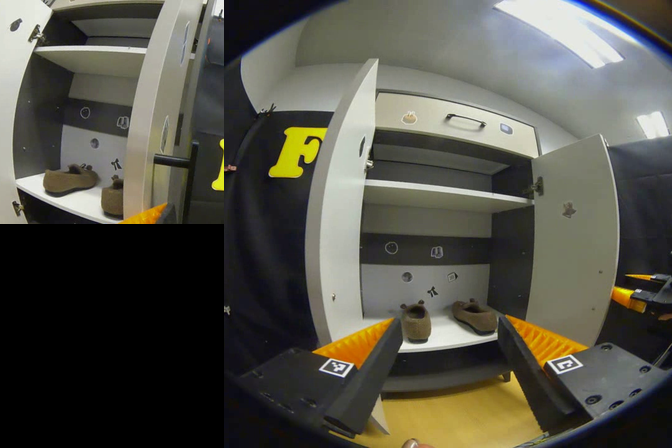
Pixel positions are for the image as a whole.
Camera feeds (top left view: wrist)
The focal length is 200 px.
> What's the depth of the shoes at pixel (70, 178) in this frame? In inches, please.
23 in
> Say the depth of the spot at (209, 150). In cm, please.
89 cm
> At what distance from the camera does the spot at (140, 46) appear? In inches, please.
28 in
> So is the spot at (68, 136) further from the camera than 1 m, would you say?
no
